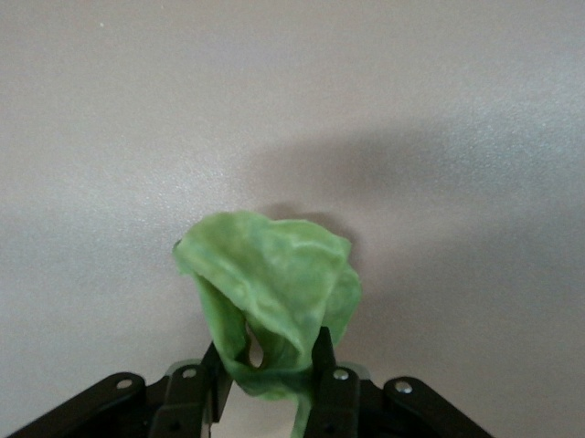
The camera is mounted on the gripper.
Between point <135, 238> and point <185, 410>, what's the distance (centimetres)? Approximately 10.0 cm.
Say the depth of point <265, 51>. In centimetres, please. Approximately 15.7 cm.
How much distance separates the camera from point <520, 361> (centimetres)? Approximately 16.6 cm.
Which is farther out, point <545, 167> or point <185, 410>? Point <545, 167>.
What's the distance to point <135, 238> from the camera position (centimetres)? Approximately 16.9 cm.
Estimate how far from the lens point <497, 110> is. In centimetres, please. Approximately 15.5 cm.
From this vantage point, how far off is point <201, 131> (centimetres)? Approximately 16.2 cm.
